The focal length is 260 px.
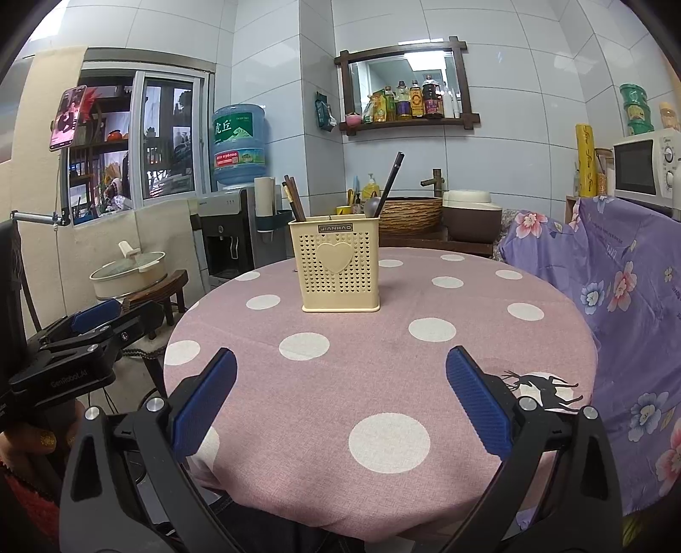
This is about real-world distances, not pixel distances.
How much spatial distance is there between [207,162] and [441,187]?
122.1 cm

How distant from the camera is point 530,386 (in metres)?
0.213

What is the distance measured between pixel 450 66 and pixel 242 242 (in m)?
1.425

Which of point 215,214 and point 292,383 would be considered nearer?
point 292,383

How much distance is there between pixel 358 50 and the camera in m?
1.147

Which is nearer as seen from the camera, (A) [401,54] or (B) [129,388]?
(B) [129,388]

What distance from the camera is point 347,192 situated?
150.8cm

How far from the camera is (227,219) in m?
1.049

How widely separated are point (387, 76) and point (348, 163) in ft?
1.959

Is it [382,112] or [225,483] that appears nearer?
[225,483]

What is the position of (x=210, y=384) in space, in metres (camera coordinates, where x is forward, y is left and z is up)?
(0.082, 0.048, -0.040)

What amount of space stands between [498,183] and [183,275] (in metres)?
1.435

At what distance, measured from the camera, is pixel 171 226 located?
3.342 feet

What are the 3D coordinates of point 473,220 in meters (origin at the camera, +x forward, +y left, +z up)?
(0.817, -0.460, 0.188)

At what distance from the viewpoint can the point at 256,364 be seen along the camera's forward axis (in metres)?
0.310

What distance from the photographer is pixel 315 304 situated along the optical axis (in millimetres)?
444

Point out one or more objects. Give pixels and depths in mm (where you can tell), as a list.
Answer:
- round pink polka-dot table (383, 340): 347 mm
- cream perforated utensil holder (339, 264): 411 mm
- woven basket (409, 213): 982 mm
- metal spoon (371, 206)

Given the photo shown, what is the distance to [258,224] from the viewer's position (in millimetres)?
1063
